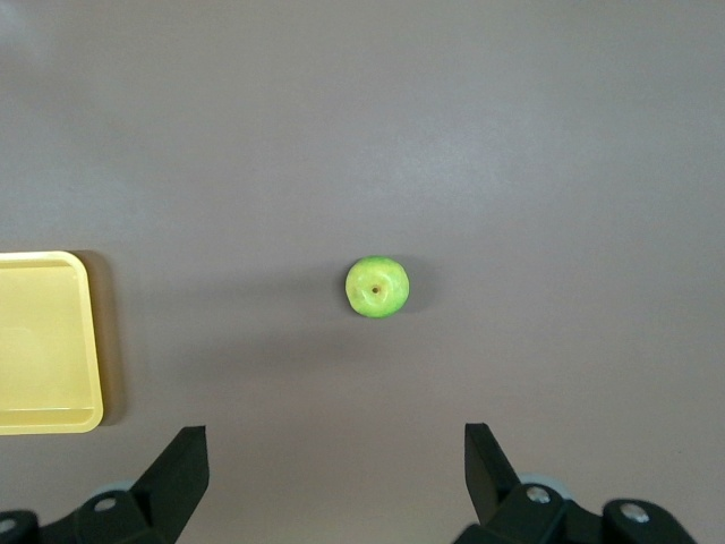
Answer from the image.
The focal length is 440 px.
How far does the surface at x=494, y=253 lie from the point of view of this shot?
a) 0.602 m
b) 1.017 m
a
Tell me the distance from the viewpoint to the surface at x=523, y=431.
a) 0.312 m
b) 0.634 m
b
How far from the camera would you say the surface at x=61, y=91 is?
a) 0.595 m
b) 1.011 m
a
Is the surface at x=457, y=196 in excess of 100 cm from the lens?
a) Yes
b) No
b
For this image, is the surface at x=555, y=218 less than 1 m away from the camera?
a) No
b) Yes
b
